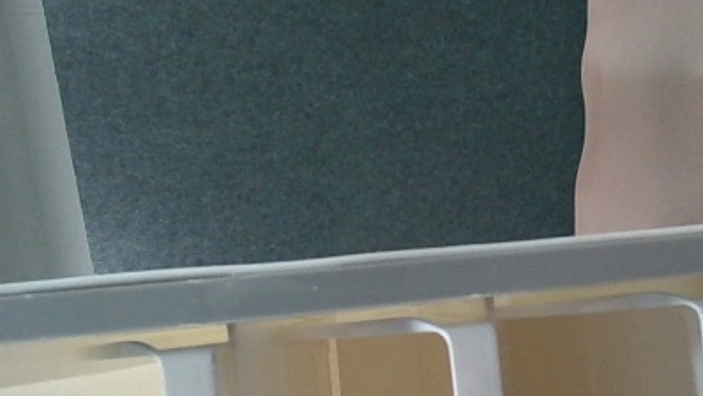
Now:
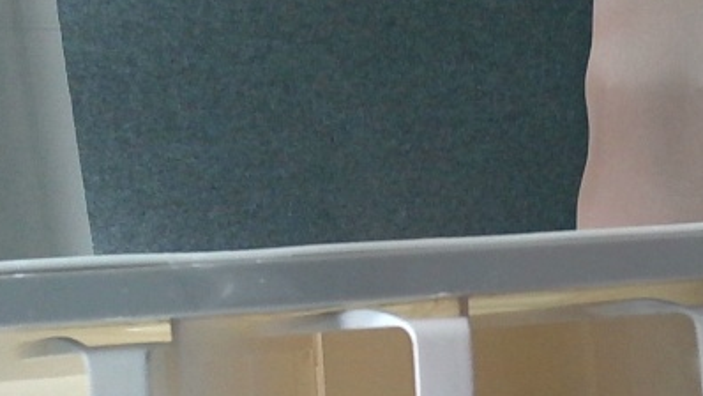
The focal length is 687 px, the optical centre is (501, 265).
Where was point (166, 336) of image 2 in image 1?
[223, 338]
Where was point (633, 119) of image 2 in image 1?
[629, 106]
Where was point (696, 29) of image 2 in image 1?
[691, 21]
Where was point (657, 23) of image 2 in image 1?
[652, 14]
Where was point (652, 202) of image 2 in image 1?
[649, 188]
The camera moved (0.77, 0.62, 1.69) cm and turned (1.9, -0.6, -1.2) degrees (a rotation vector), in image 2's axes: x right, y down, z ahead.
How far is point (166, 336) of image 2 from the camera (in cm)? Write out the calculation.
In image 1: (223, 338)
Lens distortion: small
Corrected for the turn = (223, 338) rotated by (-1.9, 0.6, 1.2) degrees = (229, 355)
Shift in x = 229 - 166 = 63 px
Pixels from centre = 229 - 501 = -272 px
Depth = (focal length * move right - pixels from centre * move ahead) / shift = (687 * 0.77 - (-272) * 1.69) / 63 = (528.99 - (-459.68)) / 63 = 988.67 / 63 = 15.7 cm
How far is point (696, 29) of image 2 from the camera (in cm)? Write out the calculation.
In image 1: (691, 21)
Lens distortion: small
Corrected for the turn = (691, 21) rotated by (-1.9, 0.6, 1.2) degrees = (701, 50)
Shift in y = 50 - 29 = 21 px
Pixels from centre = 50 - 265 = -215 px
Depth = (focal length * move down - pixels from centre * move ahead) / shift = (687 * 0.62 - (-215) * 1.69) / 21 = (425.94 - (-363.35)) / 21 = 789.29 / 21 = 37.6 cm
